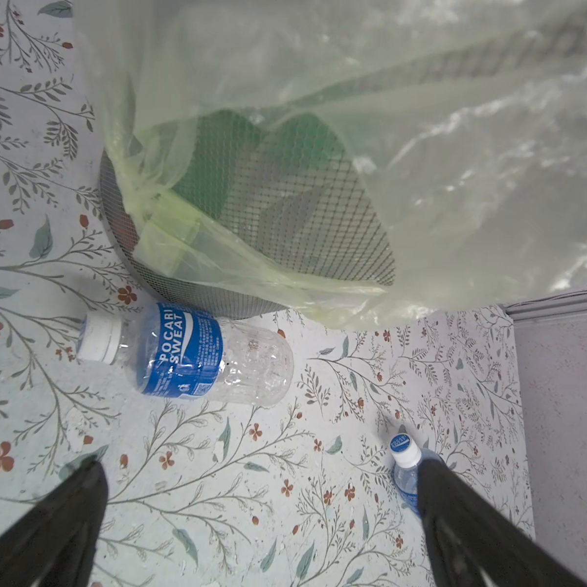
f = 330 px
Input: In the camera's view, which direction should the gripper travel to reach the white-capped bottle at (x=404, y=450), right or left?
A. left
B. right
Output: B
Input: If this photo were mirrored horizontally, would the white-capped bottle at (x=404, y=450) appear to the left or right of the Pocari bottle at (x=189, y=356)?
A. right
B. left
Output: B
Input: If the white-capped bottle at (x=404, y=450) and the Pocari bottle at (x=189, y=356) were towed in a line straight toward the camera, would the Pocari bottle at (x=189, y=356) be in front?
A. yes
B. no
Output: A
